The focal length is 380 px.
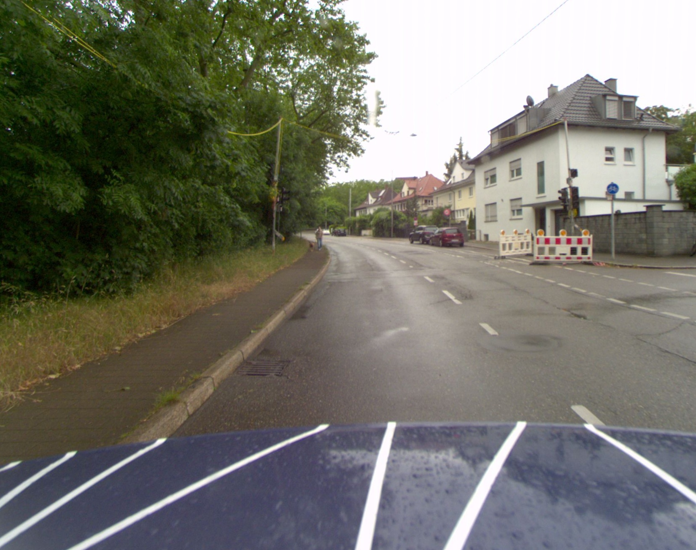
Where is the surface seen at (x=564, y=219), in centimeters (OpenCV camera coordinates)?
(1133, -282, 1861)

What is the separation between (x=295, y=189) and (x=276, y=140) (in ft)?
7.65

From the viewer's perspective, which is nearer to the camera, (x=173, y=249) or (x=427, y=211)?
(x=173, y=249)

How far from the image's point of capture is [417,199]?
59013mm

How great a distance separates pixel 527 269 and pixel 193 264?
10634 mm

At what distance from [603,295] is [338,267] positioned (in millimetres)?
10291

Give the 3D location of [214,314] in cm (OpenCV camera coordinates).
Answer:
(-243, 69, 768)

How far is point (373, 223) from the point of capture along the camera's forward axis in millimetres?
62405

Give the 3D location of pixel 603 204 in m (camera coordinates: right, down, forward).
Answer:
(13.72, -3.70, 18.75)

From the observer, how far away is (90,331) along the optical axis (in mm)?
4637

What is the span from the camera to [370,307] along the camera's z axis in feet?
26.9

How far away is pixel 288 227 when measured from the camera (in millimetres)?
25620

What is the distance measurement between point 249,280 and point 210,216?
2121mm

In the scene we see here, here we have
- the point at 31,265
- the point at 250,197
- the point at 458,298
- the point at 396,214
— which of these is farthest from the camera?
the point at 396,214

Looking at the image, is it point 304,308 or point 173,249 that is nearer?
point 304,308

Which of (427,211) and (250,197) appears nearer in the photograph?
(250,197)

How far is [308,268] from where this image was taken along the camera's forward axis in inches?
583

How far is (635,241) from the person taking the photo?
546 inches

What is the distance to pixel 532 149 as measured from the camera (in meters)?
24.6

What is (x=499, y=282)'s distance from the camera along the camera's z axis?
414 inches

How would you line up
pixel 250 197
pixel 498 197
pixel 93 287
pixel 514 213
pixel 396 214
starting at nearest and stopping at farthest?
1. pixel 93 287
2. pixel 250 197
3. pixel 514 213
4. pixel 498 197
5. pixel 396 214

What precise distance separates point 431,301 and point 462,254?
12825mm

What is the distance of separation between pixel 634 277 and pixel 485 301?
568 centimetres
